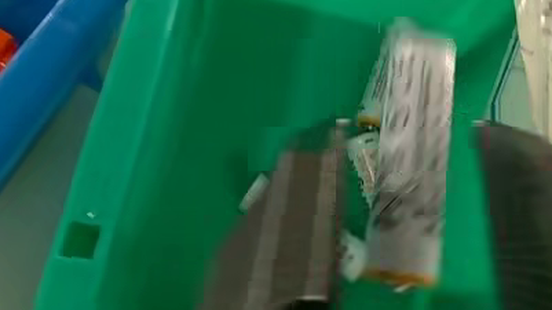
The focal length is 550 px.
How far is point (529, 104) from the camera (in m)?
0.15
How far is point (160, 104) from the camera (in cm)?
12.7
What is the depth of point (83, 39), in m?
0.13
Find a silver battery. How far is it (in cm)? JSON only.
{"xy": [405, 232], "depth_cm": 14.7}
